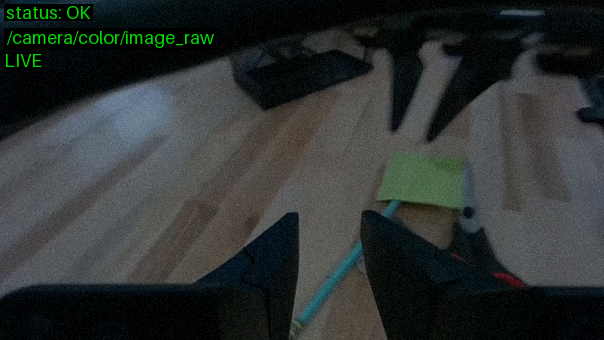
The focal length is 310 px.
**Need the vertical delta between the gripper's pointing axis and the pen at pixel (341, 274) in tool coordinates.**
down by 4.0 inches

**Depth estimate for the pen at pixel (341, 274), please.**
~9.4 inches

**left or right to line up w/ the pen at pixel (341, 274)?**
right

